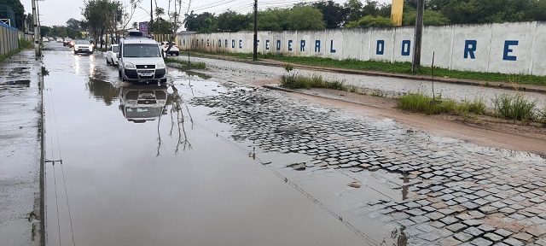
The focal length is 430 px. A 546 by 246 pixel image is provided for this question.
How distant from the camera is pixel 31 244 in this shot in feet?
12.2

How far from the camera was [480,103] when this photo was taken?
37.7ft

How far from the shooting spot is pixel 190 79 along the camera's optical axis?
20.6 metres

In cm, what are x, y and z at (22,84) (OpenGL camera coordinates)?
(-941, 146, -1598)

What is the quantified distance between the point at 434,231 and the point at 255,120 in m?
6.39

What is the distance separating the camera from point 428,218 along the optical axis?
182 inches

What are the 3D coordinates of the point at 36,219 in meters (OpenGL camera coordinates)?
(-2.35, -0.96, -4.21)

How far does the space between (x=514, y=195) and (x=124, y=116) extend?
337 inches

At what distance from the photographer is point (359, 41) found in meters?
35.2

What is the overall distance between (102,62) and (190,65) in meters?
8.37

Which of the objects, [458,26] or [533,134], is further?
[458,26]

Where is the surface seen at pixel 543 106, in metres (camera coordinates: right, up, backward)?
(8.59, 0.53, -13.52)

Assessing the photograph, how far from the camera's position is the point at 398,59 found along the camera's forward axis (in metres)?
31.7

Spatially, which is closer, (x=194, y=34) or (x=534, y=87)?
(x=534, y=87)

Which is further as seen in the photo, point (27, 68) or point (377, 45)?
point (377, 45)

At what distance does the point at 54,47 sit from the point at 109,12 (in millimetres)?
18730

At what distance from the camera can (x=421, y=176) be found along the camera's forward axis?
19.9ft

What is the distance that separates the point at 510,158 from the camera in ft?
23.2

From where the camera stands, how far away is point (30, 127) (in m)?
8.41

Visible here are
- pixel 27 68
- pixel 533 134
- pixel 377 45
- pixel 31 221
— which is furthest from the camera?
pixel 377 45

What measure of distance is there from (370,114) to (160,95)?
288 inches

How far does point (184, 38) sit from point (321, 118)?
69591 mm

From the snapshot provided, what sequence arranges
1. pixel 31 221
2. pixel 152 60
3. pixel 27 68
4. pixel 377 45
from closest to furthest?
pixel 31 221
pixel 152 60
pixel 27 68
pixel 377 45
